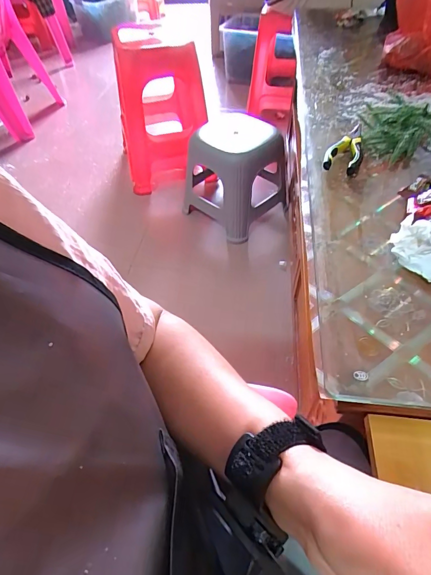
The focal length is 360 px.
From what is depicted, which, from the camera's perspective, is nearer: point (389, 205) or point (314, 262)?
point (314, 262)

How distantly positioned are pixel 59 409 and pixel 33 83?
2224 millimetres

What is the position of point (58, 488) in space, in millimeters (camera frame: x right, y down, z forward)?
(-70, 89, 160)

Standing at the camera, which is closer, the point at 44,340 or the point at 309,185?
the point at 44,340

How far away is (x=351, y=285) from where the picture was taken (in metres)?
0.42

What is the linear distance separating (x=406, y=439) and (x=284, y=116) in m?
1.50

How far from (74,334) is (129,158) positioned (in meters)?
1.31

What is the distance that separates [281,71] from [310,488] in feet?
6.52

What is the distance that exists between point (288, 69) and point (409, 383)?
68.97 inches

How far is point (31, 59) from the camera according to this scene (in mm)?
1703

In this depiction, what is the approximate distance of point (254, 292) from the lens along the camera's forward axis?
4.153ft

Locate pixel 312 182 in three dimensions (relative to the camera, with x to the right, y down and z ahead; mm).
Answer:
(149, -161, 553)

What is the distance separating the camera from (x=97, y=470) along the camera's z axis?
17.8 centimetres

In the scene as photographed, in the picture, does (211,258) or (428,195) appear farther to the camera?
(211,258)

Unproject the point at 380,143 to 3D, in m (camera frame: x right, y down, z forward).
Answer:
(0.280, -0.244, 0.609)

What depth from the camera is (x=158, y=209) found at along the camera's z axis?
4.569 feet

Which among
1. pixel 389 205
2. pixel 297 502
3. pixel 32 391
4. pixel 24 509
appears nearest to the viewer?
pixel 24 509

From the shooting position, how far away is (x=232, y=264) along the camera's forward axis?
127.7cm

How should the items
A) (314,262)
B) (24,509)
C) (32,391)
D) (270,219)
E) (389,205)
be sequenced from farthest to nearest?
(270,219) → (389,205) → (314,262) → (32,391) → (24,509)

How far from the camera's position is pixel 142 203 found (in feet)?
4.67

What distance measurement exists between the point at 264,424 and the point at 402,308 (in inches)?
9.75

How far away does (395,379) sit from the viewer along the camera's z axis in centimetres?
35.0

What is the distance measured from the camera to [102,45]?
7.250 feet
